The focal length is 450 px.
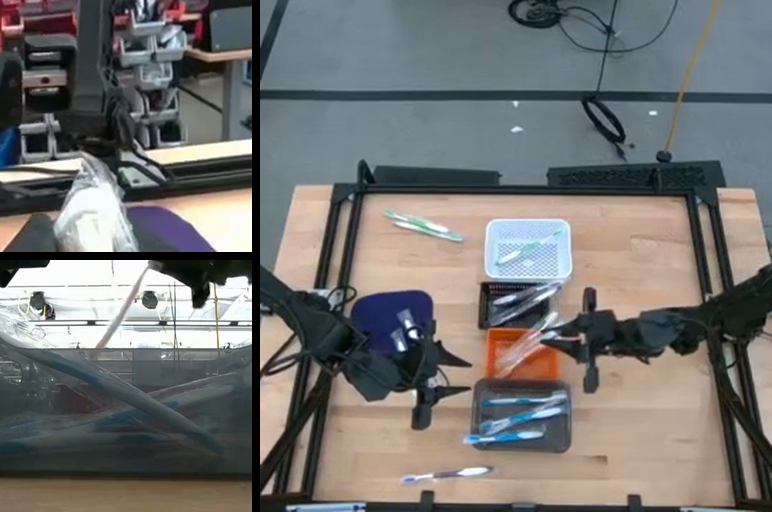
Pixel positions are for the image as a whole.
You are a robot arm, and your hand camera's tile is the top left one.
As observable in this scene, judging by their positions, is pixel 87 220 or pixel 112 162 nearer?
pixel 87 220

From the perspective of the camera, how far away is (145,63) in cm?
220.3

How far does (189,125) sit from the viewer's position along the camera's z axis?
340.9cm

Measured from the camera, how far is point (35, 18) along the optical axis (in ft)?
7.022

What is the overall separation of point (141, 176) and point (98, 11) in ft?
0.754

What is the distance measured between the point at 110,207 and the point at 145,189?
535 mm

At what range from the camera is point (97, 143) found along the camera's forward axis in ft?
1.994

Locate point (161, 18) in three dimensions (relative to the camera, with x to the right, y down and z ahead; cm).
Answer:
(15.0, -50.0, 219.9)

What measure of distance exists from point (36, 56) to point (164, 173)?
0.397 m

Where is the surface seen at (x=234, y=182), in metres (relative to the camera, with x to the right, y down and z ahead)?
(0.143, 0.078, 0.648)

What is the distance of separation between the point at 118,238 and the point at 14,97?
0.671ft

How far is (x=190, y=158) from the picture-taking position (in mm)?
736

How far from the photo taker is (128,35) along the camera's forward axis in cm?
218.2

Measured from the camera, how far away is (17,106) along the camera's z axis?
28.4cm

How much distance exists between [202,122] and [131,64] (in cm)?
139.5

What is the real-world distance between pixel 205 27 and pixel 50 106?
2.031m

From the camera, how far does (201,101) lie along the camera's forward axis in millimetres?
3944

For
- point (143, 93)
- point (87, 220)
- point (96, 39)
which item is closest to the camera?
point (87, 220)

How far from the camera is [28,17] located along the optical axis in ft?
7.011

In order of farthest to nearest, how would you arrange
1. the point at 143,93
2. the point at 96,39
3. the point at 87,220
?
1. the point at 143,93
2. the point at 96,39
3. the point at 87,220

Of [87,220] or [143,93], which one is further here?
[143,93]

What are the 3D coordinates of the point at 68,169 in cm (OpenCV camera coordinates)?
(-9.3, 6.9, 70.4)
